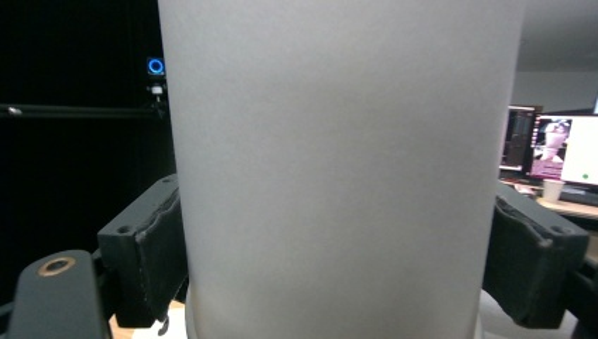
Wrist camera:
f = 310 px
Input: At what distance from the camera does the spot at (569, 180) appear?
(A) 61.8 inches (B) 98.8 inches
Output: (A)
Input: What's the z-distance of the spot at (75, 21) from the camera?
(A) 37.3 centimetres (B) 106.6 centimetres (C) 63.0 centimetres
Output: (B)
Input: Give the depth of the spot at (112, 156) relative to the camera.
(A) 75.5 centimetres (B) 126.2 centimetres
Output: (B)
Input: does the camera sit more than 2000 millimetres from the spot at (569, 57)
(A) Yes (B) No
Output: (A)
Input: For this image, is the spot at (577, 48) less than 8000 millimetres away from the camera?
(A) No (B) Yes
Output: (B)
